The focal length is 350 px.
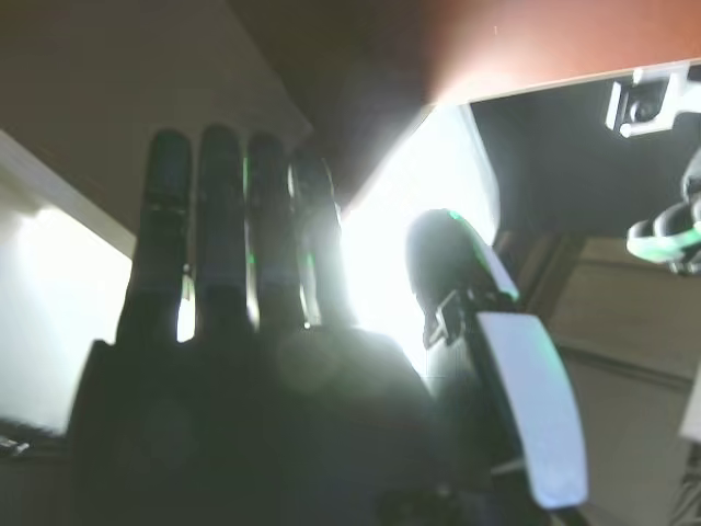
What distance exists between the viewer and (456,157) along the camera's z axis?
0.670m

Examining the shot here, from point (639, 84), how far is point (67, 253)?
55.6cm

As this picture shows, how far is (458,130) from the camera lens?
25.97 inches

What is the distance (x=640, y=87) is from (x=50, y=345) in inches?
23.63

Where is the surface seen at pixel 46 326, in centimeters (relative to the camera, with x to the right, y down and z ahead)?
(-31.5, 4.5, 34.4)

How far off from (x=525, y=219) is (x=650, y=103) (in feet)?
2.017

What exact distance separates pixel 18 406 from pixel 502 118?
917 millimetres

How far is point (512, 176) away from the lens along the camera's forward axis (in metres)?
0.813

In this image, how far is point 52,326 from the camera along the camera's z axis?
348mm

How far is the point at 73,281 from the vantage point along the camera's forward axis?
0.359 m

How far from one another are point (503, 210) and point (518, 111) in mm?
239

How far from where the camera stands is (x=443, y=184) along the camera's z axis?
0.660m

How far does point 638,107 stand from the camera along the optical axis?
0.274 metres

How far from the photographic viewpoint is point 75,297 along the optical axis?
35.9 cm

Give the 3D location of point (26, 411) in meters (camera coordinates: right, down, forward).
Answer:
(-0.334, 0.132, 0.338)

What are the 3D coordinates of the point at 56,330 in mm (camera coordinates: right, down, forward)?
(-309, 50, 350)

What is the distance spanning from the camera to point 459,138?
2.188ft
